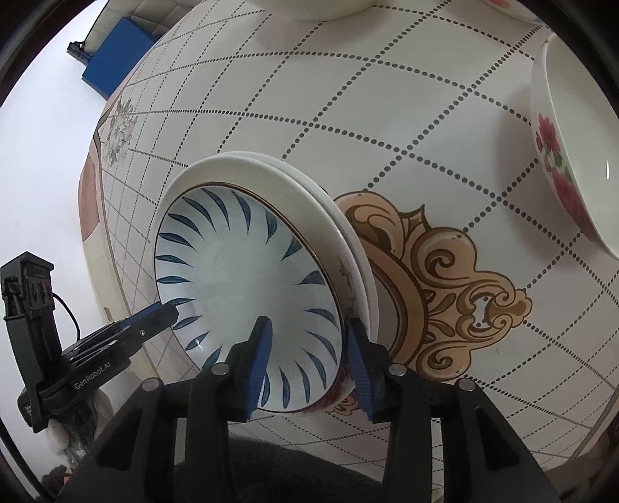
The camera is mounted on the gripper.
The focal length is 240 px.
I'm trying to figure out if the surface at <284, 316> or the surface at <288, 189> is closer to the camera. Which?
The surface at <288, 189>.
depth of the surface at <344, 318>
A rough figure will do.
About 110 mm.
Can you tell how far the surface at <296, 465> is from the camera? A rough figure will do.
About 249 mm.
Guess how far the surface at <502, 358> is from the lens. A rough figure will do.
About 112 mm.
Depth estimate for the surface at <250, 261>, please. A rough figure will do.
About 155 mm.
What's the camera depth reading for the surface at <204, 157>? A rough figure will do.
About 180 mm.
Judging from the image, how far is the surface at <204, 157> from the surface at <502, 358>? A rough figure will do.
About 280 mm.
